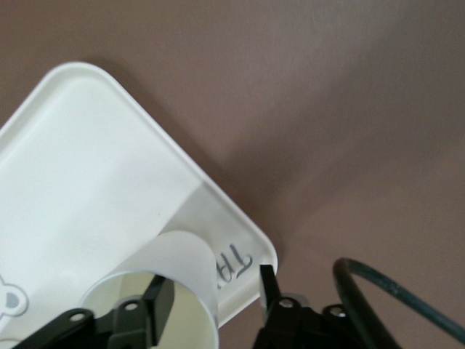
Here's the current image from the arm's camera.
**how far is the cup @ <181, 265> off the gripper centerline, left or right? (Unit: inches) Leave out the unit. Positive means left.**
0.7

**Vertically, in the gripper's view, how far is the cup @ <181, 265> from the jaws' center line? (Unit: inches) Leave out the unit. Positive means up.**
0.5

